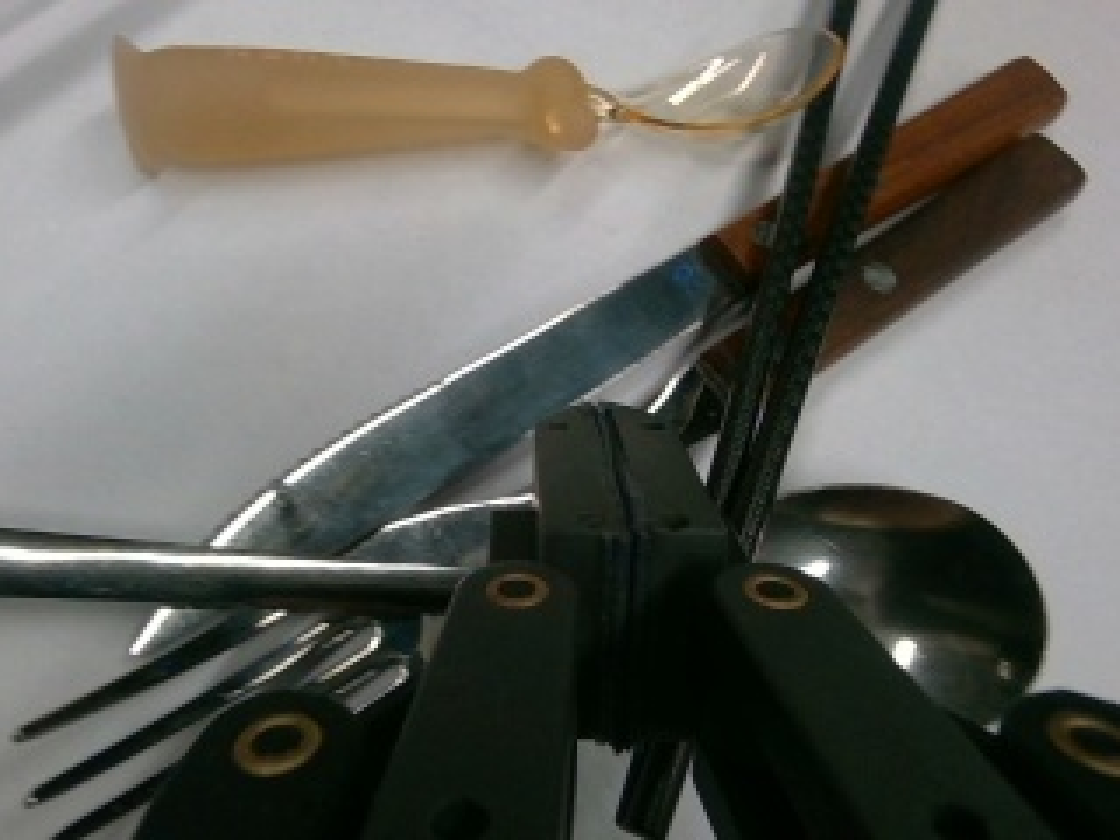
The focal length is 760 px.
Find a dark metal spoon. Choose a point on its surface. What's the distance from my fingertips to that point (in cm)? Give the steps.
Where the fingertips would meet: pixel (596, 470), depth ≈ 11.4 cm
Dark metal spoon: pixel (908, 586), depth ≈ 10.5 cm
Ahead = object depth - fingertip depth = 10.5 - 11.4 = -0.9 cm
Right of the fingertips ≈ 4.3 cm
Down from the fingertips ≈ 1.6 cm
Distance = √(ahead² + right² + down²) = √((-0.9)² + 4.3² + 1.6²) = 4.7 cm
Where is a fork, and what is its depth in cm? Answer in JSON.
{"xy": [243, 673], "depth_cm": 10.0}
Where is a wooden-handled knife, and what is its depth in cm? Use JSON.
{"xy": [491, 411], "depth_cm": 12.0}
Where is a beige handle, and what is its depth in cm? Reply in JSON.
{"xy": [334, 106], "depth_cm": 12.5}
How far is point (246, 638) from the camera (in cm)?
10.1
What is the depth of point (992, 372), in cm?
14.4
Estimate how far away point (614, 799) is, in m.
0.086
